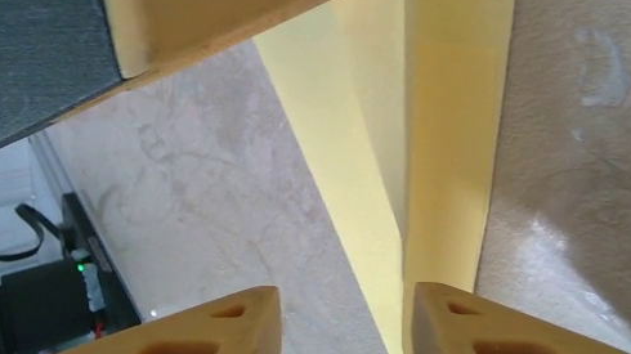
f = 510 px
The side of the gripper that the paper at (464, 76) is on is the right.
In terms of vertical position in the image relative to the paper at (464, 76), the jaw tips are further down.
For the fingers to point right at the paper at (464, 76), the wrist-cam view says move up.
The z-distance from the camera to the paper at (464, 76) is 0.109 m.
